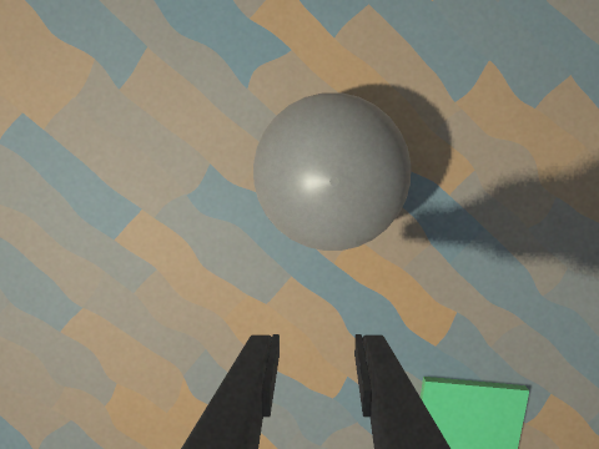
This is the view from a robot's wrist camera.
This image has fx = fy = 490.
| camera range to the surface at (518, 57) | 227 mm. |
| the ball at (332, 171) distance from lens | 175 mm. |
| the tile at (476, 412) depth | 257 mm. |
| larger camera distance the surface at (534, 152) or the surface at (389, 165) | The surface at (534, 152). |
| the surface at (162, 223) z distance from camera | 250 mm. |
